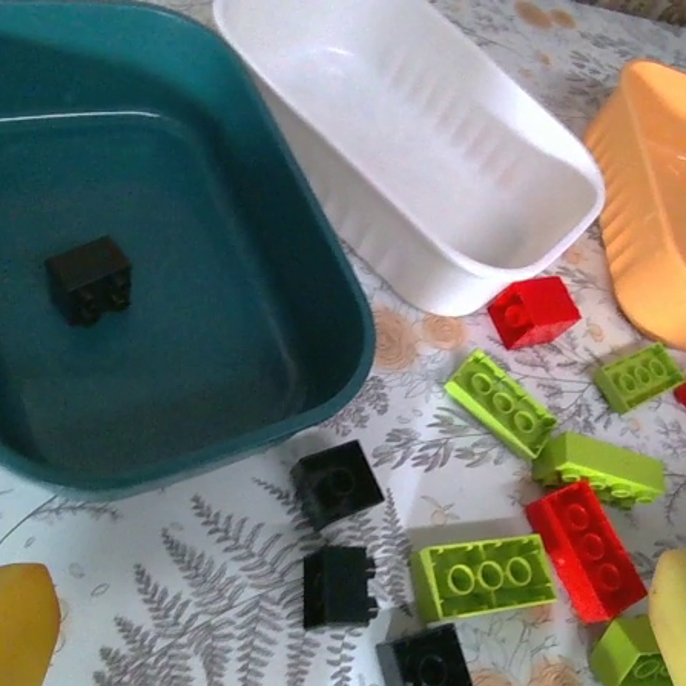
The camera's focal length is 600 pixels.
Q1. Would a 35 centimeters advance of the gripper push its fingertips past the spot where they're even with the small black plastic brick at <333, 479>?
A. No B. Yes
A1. B

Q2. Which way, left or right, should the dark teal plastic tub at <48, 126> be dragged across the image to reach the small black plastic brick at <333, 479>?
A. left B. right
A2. B

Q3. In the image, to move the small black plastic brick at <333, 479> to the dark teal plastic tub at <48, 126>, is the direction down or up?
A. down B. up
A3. B

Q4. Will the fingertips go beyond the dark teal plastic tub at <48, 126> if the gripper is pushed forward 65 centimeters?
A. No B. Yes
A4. B

